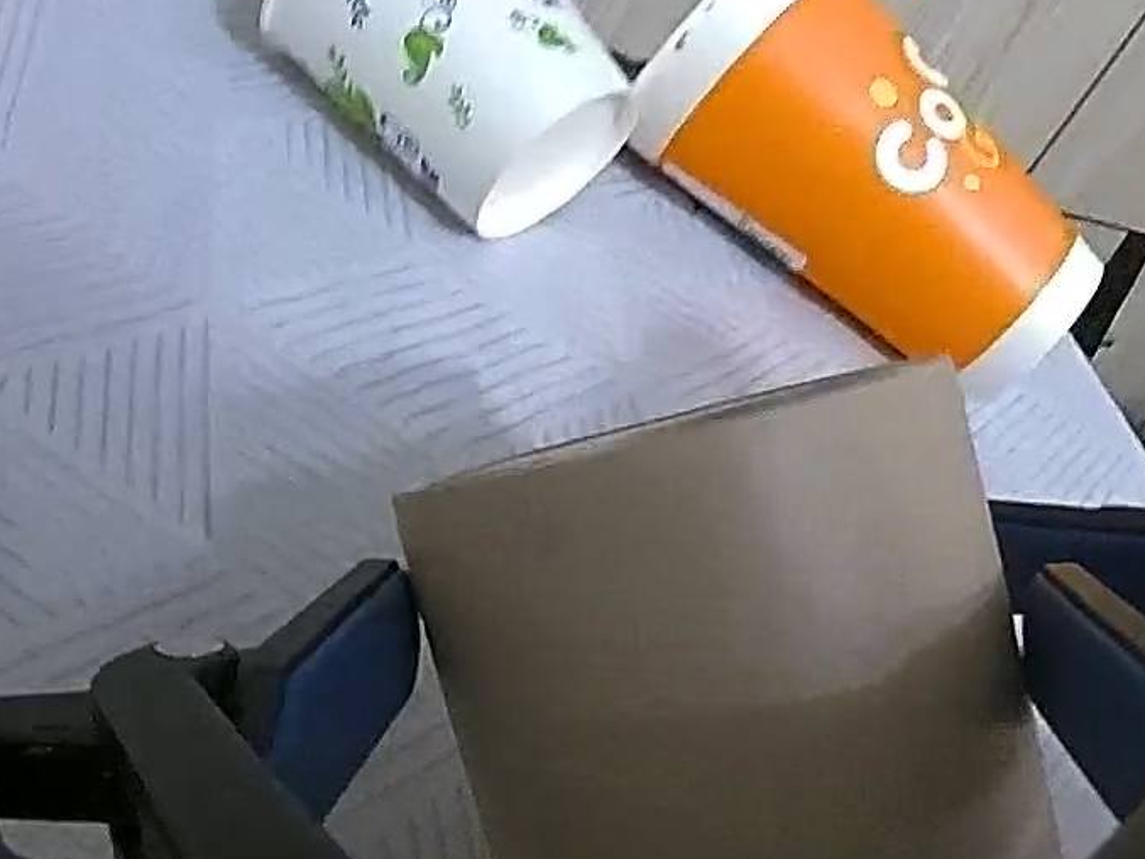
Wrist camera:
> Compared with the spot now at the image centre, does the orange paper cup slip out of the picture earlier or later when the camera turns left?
earlier
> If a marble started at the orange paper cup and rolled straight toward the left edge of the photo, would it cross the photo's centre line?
yes
